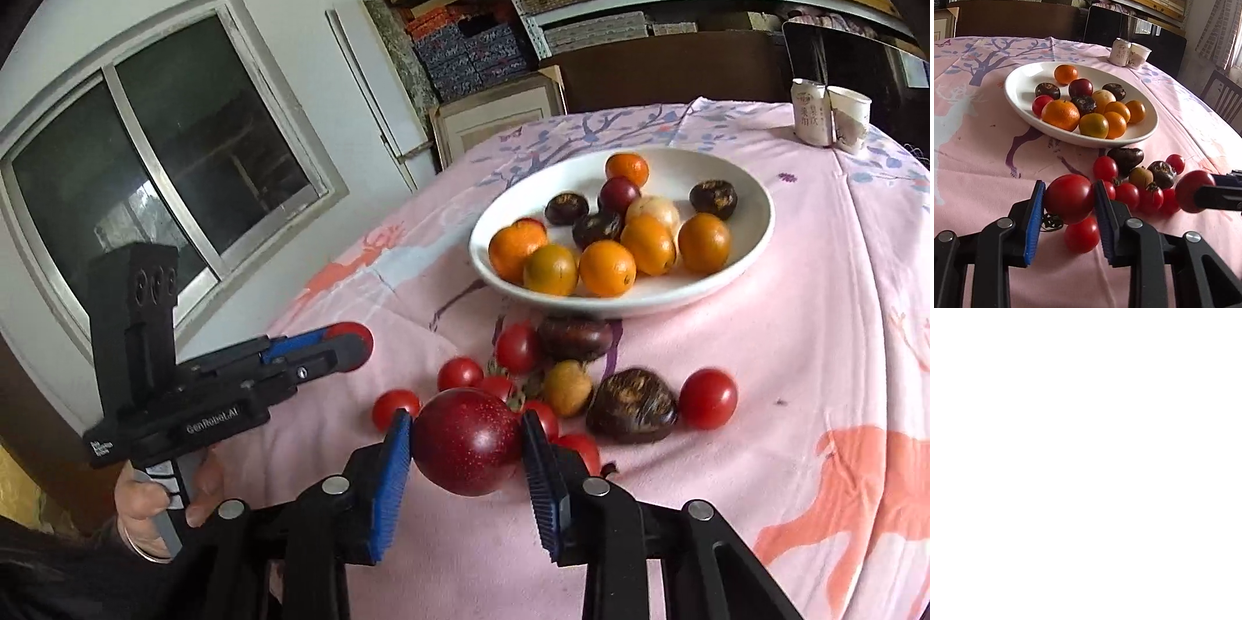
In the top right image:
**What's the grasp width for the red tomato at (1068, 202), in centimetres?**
Close to 2.9 centimetres.

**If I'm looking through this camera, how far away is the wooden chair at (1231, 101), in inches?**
Looks like 30.5 inches.

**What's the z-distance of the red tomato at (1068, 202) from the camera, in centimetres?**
I'd estimate 10.5 centimetres.

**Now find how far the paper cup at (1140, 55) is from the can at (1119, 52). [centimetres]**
Just about 7.6 centimetres.

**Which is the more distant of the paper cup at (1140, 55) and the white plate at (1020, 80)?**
The paper cup is the farther one.

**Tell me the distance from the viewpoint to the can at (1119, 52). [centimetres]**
Estimated at 59.9 centimetres.

